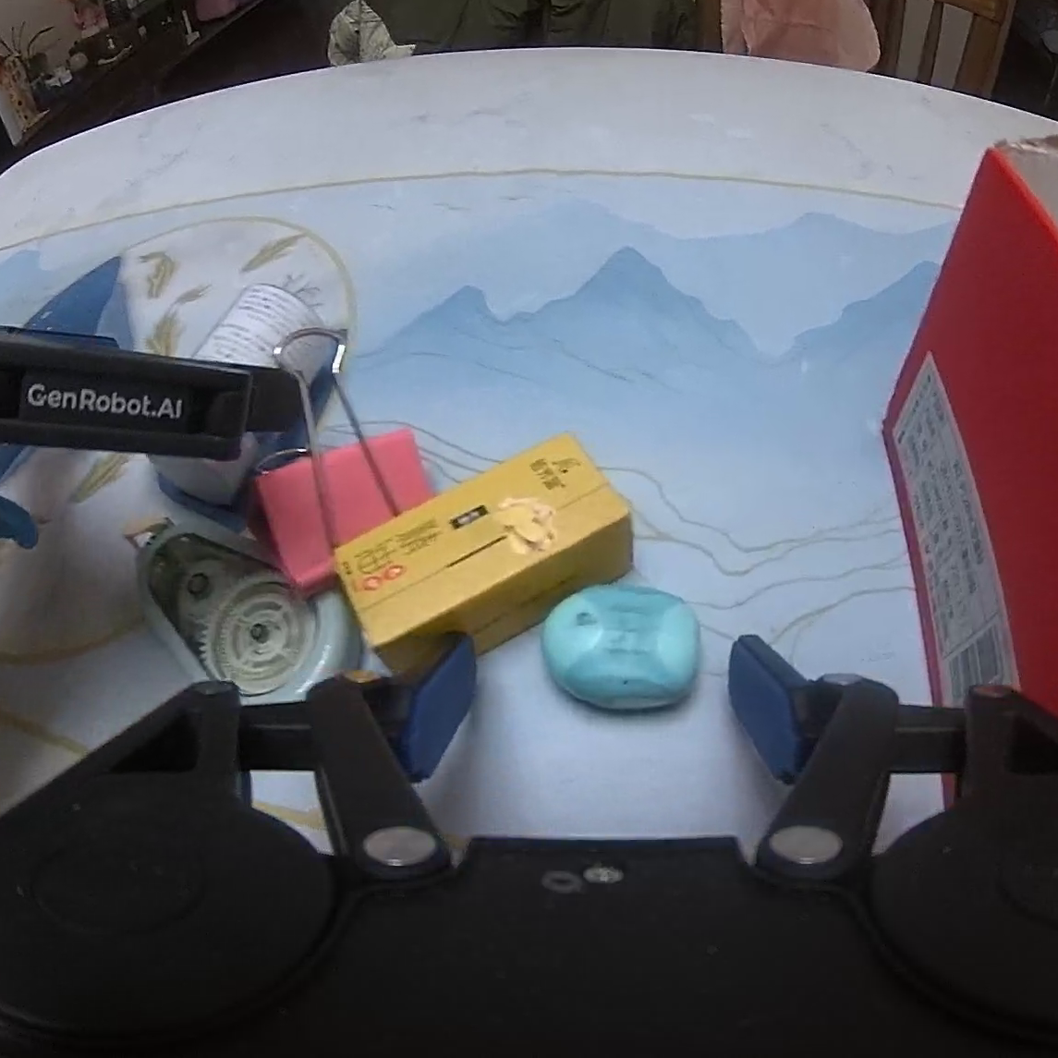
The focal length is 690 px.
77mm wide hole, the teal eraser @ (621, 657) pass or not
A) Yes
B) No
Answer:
A) Yes
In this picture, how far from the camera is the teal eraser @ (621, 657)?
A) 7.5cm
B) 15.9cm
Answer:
B) 15.9cm
